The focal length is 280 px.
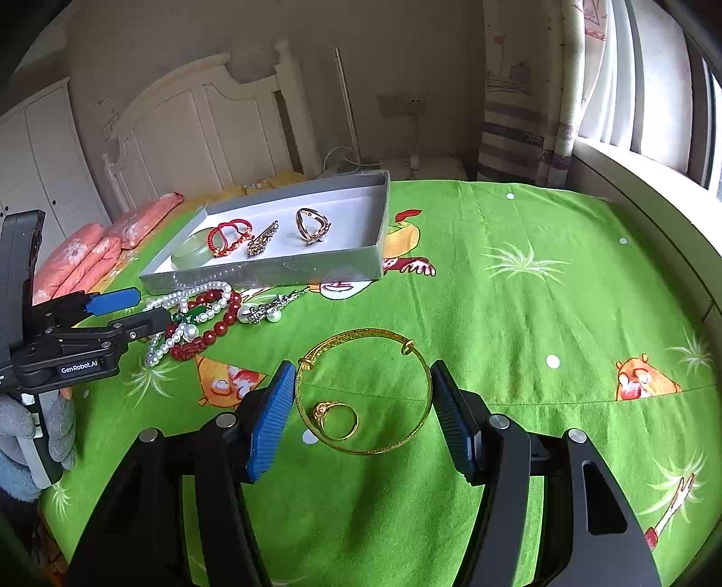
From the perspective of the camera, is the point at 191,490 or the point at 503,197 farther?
the point at 503,197

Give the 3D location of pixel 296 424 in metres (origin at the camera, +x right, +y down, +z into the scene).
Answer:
(-0.038, 0.070, 0.142)

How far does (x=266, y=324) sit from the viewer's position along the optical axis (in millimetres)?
205

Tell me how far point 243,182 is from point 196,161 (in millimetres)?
304

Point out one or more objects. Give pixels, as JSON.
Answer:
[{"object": "bangle", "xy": [363, 393]}]

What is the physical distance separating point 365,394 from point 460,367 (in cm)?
5.6

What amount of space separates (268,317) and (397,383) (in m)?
0.11

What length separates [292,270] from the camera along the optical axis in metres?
0.22

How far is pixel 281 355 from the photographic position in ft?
0.59

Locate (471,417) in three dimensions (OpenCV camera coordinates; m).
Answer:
(0.033, 0.036, 0.075)

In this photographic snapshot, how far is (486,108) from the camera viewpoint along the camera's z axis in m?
0.56

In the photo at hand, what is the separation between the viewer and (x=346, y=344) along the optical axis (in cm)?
17.9

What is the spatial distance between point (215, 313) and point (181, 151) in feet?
4.36

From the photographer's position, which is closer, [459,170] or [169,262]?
[169,262]

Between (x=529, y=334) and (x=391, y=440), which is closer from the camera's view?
(x=391, y=440)

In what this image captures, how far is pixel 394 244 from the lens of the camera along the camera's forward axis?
0.831 feet

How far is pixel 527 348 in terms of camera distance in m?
0.15

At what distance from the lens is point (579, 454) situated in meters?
0.05
